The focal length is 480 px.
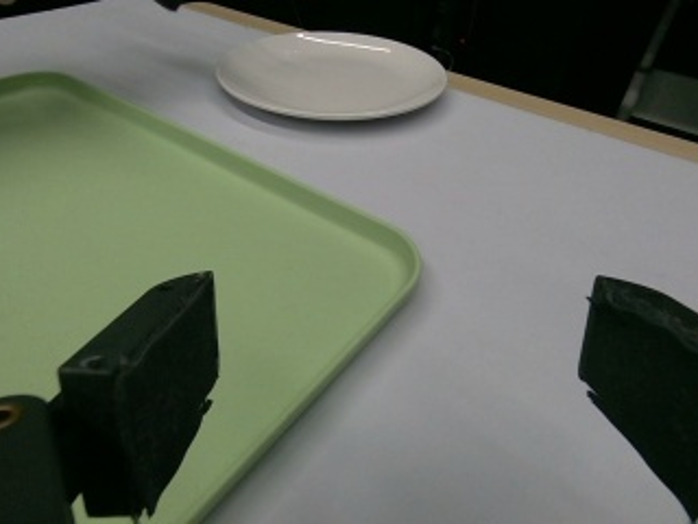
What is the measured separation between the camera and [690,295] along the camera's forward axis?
252 mm

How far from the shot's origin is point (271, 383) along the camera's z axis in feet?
0.65

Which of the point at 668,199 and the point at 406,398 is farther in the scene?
the point at 668,199

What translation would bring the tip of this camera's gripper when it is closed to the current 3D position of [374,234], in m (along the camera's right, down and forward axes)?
(0.004, -0.021, 0.150)

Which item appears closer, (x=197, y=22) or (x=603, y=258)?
(x=603, y=258)

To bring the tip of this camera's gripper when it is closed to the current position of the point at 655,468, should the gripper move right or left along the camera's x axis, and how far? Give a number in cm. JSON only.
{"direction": "right", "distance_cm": 4.1}

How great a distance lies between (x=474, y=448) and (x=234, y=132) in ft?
0.93

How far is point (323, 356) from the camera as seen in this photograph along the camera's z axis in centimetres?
20.9

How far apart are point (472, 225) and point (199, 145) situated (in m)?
0.19

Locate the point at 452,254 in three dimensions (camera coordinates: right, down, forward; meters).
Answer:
(0.059, -0.004, 0.270)

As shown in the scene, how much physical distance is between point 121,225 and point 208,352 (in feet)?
0.69

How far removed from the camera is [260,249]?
258 mm

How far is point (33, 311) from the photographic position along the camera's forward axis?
0.22 meters

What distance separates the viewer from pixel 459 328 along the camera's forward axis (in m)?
0.23

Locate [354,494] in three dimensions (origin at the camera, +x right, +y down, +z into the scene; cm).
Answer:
(0.2, 8.5, 17.2)

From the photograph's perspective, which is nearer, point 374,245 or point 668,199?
point 374,245

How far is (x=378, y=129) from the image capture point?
37.2 cm

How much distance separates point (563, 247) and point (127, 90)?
14.57 inches

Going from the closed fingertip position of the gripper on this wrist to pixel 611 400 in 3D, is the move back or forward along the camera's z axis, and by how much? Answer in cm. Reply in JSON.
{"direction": "back", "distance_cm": 2.5}

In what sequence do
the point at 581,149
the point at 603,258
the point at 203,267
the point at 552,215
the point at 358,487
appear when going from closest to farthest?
1. the point at 358,487
2. the point at 203,267
3. the point at 603,258
4. the point at 552,215
5. the point at 581,149

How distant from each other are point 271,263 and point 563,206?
19.3 cm

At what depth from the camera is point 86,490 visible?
68 mm

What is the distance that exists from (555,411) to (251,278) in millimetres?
153

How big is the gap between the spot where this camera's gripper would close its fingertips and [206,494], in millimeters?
101

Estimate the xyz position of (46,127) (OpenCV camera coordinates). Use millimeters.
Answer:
(-220, -98, 345)

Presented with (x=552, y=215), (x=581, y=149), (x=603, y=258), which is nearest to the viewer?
(x=603, y=258)

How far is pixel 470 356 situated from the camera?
218mm
